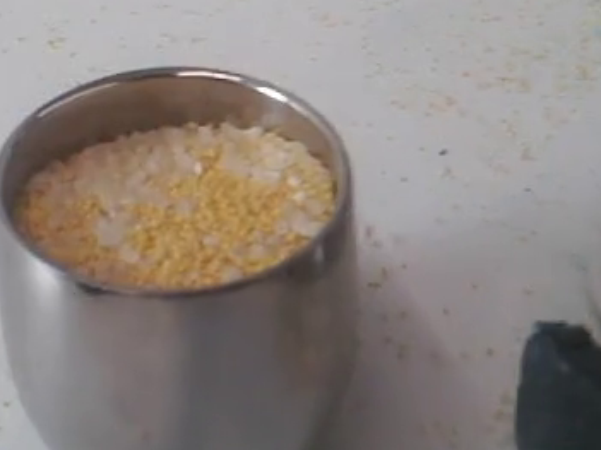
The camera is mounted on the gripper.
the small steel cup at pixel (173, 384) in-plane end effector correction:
Left: 1.0 centimetres / down: 1.3 centimetres
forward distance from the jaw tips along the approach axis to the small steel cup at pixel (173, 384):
1.8 centimetres
